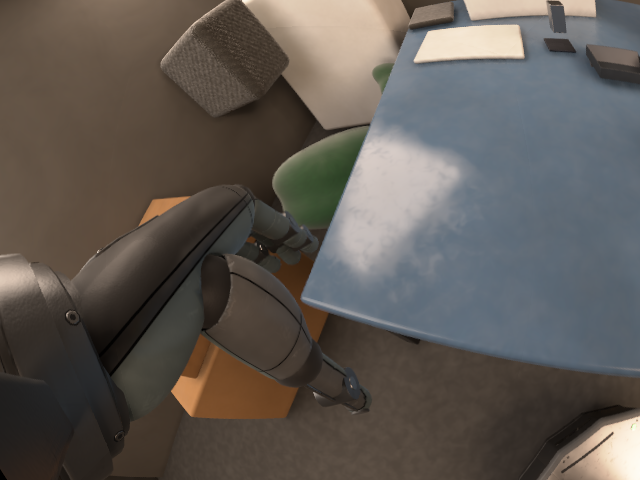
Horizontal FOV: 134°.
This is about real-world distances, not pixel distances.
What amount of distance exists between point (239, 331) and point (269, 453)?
144.2cm

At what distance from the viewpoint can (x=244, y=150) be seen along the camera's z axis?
1731 millimetres

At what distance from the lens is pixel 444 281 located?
398 millimetres

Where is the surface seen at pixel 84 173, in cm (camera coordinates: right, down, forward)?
(-116.7, -33.0, 96.8)

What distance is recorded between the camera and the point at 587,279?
0.853 ft

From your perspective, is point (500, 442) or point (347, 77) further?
point (347, 77)

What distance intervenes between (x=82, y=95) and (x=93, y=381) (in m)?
1.608

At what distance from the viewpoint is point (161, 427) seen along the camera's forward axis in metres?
1.333

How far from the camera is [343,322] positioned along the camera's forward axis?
123.1 centimetres

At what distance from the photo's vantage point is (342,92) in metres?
1.605

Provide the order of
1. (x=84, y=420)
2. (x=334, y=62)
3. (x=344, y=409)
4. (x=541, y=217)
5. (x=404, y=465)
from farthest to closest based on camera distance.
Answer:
(x=334, y=62) > (x=344, y=409) > (x=404, y=465) > (x=541, y=217) > (x=84, y=420)

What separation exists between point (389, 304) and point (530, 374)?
79.4 centimetres

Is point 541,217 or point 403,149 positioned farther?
point 403,149

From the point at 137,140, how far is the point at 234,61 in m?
0.661

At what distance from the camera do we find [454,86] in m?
0.583

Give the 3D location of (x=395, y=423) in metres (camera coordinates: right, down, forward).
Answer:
(0.298, 0.724, 0.879)

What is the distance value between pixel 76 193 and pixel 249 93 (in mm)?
1019

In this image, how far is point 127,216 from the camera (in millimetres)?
1188

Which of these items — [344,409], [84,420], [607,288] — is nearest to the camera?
[84,420]

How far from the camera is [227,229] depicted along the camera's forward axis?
0.336 ft

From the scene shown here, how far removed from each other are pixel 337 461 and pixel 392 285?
983 millimetres

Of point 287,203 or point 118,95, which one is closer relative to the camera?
point 287,203

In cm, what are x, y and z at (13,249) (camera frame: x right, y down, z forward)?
(-144.2, 4.5, 69.0)
